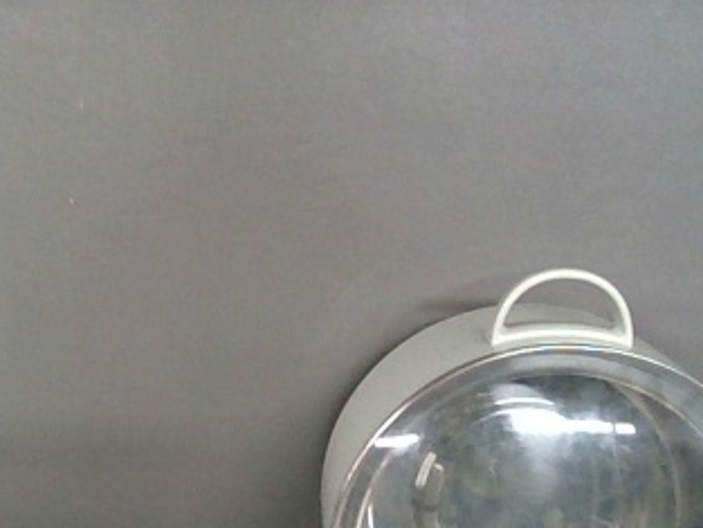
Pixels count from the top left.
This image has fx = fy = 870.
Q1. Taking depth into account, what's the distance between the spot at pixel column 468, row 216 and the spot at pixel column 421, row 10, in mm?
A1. 130 millimeters

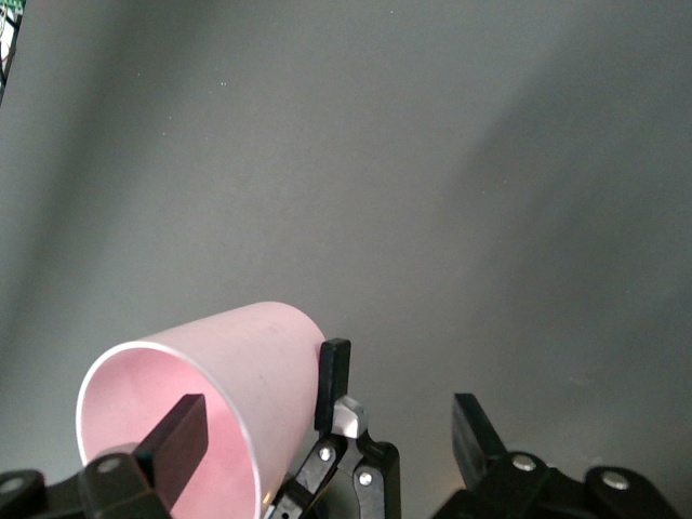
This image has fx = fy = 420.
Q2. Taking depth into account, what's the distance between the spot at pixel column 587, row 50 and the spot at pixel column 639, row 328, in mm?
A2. 346 millimeters

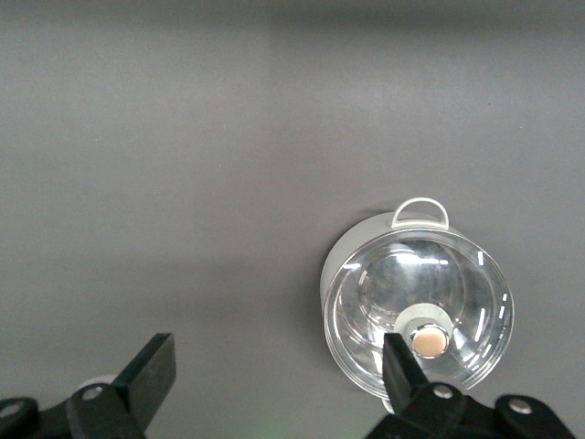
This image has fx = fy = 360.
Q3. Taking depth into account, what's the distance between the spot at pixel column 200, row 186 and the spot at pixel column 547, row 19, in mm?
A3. 566 millimeters

